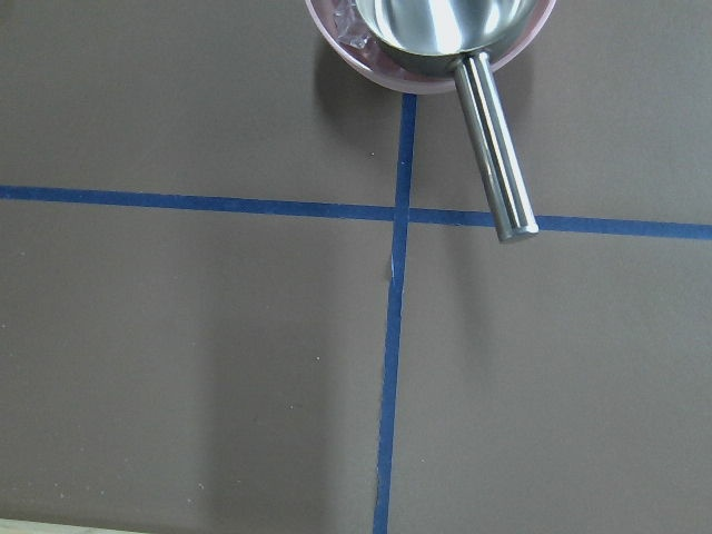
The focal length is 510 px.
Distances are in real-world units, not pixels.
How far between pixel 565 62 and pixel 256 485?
0.363 m

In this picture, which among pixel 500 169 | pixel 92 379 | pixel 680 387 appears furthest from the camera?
pixel 92 379

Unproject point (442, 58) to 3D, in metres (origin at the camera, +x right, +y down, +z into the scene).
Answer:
(0.042, -0.103, 0.255)

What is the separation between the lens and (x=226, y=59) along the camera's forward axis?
36.6cm

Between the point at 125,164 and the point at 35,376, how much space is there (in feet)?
0.551

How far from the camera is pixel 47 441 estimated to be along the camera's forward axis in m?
0.372

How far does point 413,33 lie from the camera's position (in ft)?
0.892

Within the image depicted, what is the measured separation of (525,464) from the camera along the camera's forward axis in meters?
0.350

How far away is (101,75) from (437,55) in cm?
25.6

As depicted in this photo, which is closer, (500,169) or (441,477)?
(500,169)

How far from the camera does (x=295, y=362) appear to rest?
0.361 meters

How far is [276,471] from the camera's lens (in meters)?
0.361

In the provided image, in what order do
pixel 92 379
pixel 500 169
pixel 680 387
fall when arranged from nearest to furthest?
pixel 500 169 → pixel 680 387 → pixel 92 379

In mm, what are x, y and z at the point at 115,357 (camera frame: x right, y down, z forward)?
(-174, 66, 369)

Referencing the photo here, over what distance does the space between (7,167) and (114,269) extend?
111 millimetres

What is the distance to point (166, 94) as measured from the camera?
0.368 metres

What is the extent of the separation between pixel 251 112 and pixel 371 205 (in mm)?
107

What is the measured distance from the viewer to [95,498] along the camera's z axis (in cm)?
36.9

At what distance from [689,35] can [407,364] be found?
11.55 inches

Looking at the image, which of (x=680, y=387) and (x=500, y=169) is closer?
(x=500, y=169)

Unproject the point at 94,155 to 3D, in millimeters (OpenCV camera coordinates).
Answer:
(-190, -80, 372)

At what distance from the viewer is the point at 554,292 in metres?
0.350
